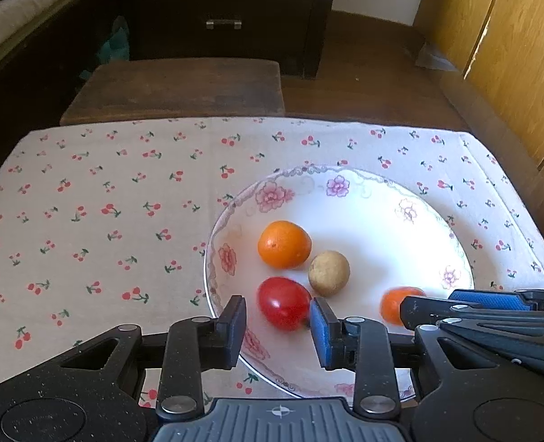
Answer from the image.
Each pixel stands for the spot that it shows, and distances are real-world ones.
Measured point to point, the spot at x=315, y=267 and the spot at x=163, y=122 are 9 inches apart.
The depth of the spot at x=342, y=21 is 45 inches.
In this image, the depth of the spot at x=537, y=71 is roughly 23 inches.
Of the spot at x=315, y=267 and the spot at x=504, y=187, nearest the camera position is the spot at x=315, y=267.
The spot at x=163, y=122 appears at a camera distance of 14 inches.
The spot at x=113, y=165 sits 12 inches from the camera.
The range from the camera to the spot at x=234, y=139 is 13 inches.
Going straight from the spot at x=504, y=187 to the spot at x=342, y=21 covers 43 inches.
